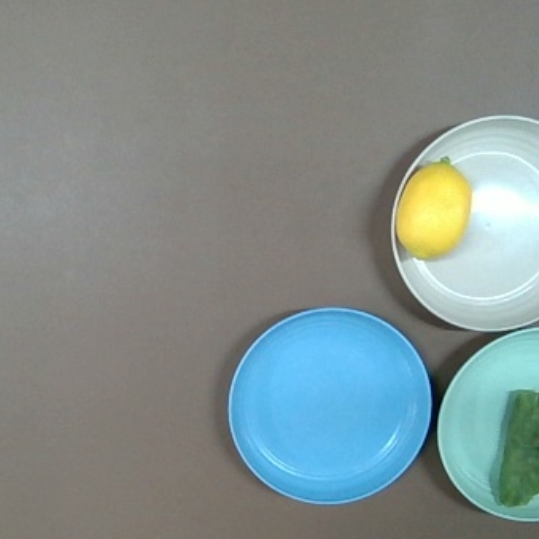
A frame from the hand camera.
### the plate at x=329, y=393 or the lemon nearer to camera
The lemon is in front.

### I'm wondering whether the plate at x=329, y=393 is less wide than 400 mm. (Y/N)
Y.

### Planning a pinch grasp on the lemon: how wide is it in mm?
Maybe 75 mm.

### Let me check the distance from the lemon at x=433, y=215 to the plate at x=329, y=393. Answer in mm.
Just about 198 mm.

